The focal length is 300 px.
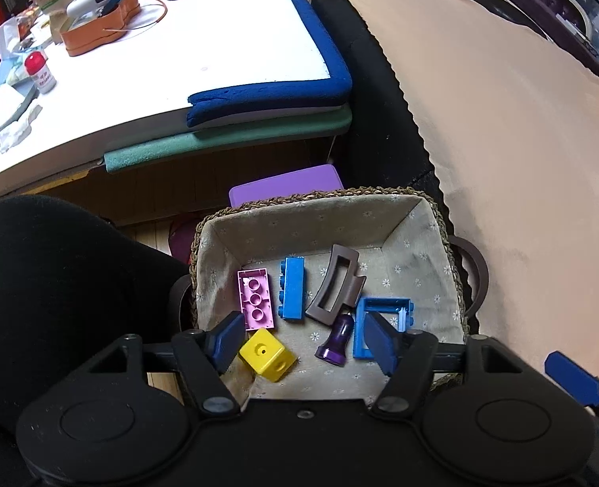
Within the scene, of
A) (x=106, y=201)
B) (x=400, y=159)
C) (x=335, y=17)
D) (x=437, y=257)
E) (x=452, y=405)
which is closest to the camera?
(x=452, y=405)

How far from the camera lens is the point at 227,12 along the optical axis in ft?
1.322

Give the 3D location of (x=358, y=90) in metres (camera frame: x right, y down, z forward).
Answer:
(0.079, -0.210, 0.362)

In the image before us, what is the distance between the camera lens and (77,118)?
30.6 centimetres

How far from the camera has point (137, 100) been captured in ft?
1.049

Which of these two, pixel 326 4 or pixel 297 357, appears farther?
pixel 326 4

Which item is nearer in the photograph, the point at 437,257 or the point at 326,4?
the point at 437,257

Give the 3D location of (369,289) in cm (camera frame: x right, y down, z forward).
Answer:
(7.9, 5.2, 32.5)

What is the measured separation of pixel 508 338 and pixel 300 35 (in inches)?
19.24

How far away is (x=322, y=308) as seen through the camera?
0.978 ft

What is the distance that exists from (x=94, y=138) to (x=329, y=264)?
0.347 meters

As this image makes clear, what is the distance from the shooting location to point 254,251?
0.997 feet

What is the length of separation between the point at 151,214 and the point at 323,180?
1.074 ft

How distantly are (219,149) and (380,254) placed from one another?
0.251 meters

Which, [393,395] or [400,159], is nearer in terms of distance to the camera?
[393,395]

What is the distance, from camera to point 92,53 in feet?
1.156

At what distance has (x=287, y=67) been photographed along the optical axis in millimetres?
355

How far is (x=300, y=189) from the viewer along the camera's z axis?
371 millimetres

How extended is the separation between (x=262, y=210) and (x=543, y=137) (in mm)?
352

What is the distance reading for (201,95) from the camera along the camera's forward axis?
32.1 cm

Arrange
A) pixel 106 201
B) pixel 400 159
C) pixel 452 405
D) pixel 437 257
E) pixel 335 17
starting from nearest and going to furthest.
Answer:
pixel 452 405 < pixel 437 257 < pixel 400 159 < pixel 335 17 < pixel 106 201

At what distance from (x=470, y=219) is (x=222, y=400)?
0.259m

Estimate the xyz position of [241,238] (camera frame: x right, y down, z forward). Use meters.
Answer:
(-0.055, -0.005, 0.278)
